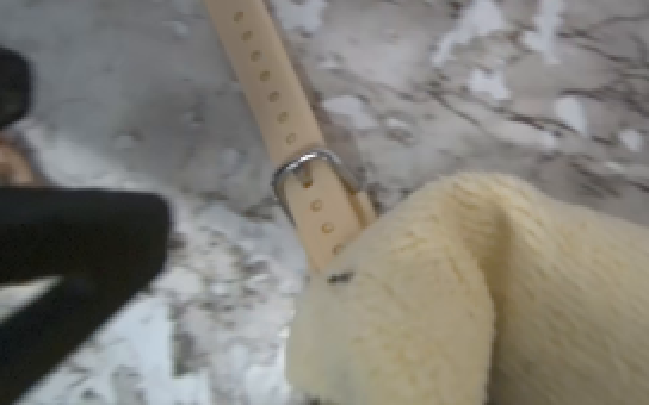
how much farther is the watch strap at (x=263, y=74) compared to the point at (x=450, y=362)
1.6 inches

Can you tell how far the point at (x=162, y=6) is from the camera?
4.9 inches

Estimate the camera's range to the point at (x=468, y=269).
3.2 inches

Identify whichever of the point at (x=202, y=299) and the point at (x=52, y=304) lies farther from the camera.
the point at (x=202, y=299)

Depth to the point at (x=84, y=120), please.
5.4 inches

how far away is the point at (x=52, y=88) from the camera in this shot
5.5 inches

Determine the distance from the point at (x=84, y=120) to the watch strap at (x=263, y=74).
2.1 inches

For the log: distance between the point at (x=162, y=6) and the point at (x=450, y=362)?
4.3 inches

